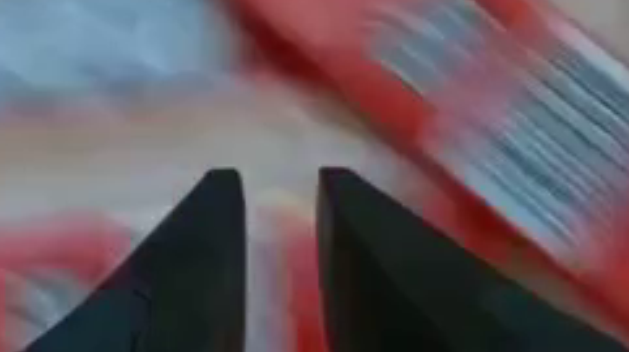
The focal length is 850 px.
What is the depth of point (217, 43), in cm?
18.2
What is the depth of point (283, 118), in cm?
17.4
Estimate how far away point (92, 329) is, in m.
0.065
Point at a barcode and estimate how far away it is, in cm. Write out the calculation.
Location: (541, 157)
Opposite edges: (501, 215), (621, 67)
Span in pixels = √((621 - 501)² + (215 - 67)²) = 191 px
Actual span ≈ 3.7 cm
Depth = focal length × actual span / span in pixels = 850 × 3.7 / 191 = 16.5 cm
